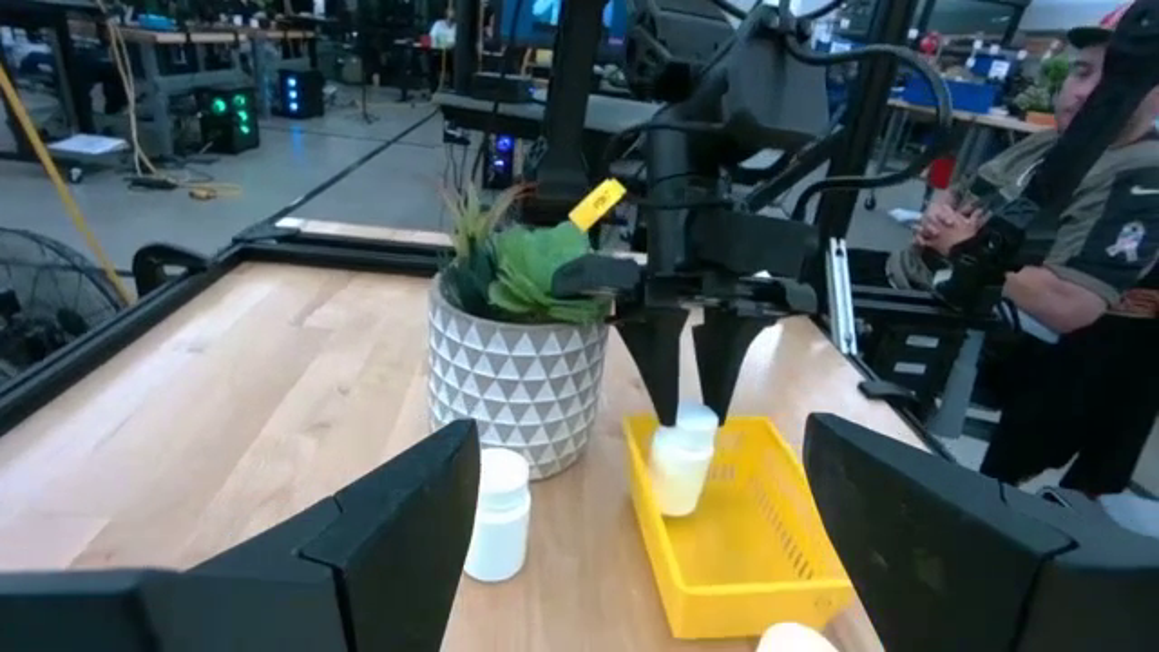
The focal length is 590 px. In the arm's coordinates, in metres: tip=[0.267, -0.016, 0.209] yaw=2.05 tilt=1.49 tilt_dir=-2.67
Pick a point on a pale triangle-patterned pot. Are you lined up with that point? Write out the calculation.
Pale triangle-patterned pot: pixel (517, 373)
Going straight down, the gripper lands: below the picture
Offset right in the picture: about -0.039 m
Offset up in the picture: about 0.243 m
Picture right, in the arm's axes = (cos(yaw), sin(yaw)) = (cos(2.05), sin(2.05)) = (-0.461, 0.887)
Picture up, in the arm's axes = (-sin(yaw), cos(yaw)) = (-0.887, -0.461)
Move = offset right * picture right + offset up * picture up = -0.039 * (-0.461, 0.887) + 0.243 * (-0.887, -0.461) = (-0.198, -0.147) m
Target = tip + move = (0.267, -0.016) + (-0.198, -0.147) = (0.069, -0.163) m
Length of the move = sqrt((-0.198)^2 + (-0.147)^2) = 0.247 m
Lined up (within 0.02 m)? 0.247 >= 0.02, so no
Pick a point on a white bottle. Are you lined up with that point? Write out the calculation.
White bottle: pixel (497, 553)
Going straight down, the gripper lands: below the picture
Offset right in the picture: about -0.036 m
Offset up in the picture: about 0.161 m
Picture right, in the arm's axes = (cos(yaw), sin(yaw)) = (cos(2.05), sin(2.05)) = (-0.461, 0.887)
Picture up, in the arm's axes = (-sin(yaw), cos(yaw)) = (-0.887, -0.461)
Move = offset right * picture right + offset up * picture up = -0.036 * (-0.461, 0.887) + 0.161 * (-0.887, -0.461) = (-0.126, -0.106) m
Target = tip + move = (0.267, -0.016) + (-0.126, -0.106) = (0.141, -0.122) m
Length of the move = sqrt((-0.126)^2 + (-0.106)^2) = 0.165 m
Lined up (within 0.02 m)? 0.165 >= 0.02, so no
